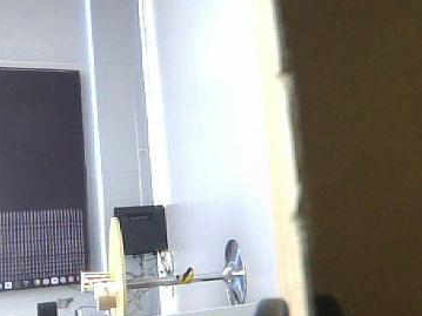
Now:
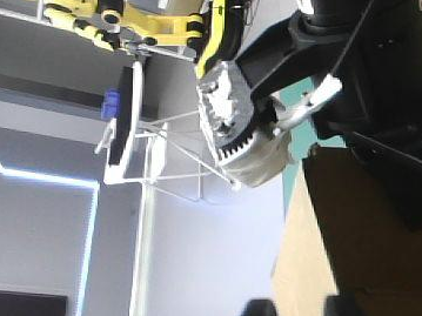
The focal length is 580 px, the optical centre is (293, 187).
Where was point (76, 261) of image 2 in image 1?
[80, 33]
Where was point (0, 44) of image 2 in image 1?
out of view
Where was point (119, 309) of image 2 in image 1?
[133, 81]
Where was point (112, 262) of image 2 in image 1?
[117, 33]
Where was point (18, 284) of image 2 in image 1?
[25, 61]
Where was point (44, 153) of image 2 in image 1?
out of view
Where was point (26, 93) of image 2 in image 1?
out of view
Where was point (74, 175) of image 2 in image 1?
out of view
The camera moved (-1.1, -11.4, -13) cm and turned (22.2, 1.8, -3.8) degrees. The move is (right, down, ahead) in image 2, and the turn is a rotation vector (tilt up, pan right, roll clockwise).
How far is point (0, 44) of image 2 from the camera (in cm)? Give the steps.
Same point in image 1: out of view, so can't triangulate
Depth ≈ 428.6 cm
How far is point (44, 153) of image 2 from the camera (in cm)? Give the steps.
Same point in image 1: out of view, so can't triangulate
Depth ≈ 494.6 cm
